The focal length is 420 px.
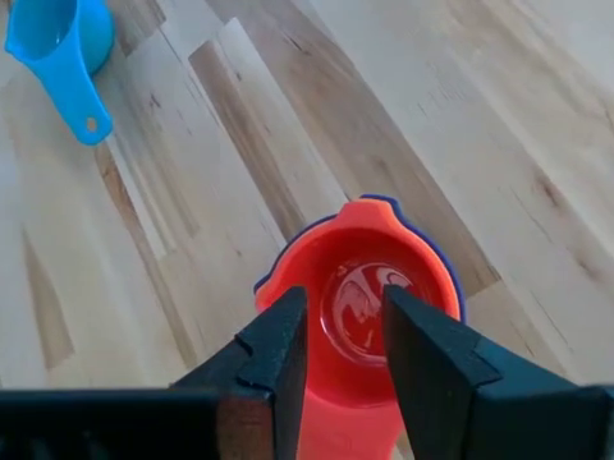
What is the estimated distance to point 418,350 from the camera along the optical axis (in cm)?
7.9

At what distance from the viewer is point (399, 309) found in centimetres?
9.0

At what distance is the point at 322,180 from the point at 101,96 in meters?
0.201

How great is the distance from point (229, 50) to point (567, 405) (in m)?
0.287

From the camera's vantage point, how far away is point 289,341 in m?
0.072

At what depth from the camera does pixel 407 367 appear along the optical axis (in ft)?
0.279

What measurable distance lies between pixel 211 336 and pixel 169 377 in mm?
43

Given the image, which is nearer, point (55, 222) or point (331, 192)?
point (331, 192)

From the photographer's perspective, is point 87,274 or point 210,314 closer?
point 210,314

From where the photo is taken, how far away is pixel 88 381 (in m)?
0.296

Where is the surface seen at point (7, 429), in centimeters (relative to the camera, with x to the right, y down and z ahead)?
(-2.5, 1.7, 3.5)

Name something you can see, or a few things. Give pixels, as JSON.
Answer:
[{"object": "red cup", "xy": [360, 307]}]

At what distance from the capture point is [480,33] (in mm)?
218

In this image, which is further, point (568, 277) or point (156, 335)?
point (156, 335)

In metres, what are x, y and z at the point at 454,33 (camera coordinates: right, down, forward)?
(0.080, -0.107, 0.223)

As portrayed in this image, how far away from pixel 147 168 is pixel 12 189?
0.148 meters

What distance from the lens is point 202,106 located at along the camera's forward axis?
0.283 metres

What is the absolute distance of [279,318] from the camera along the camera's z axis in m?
0.083
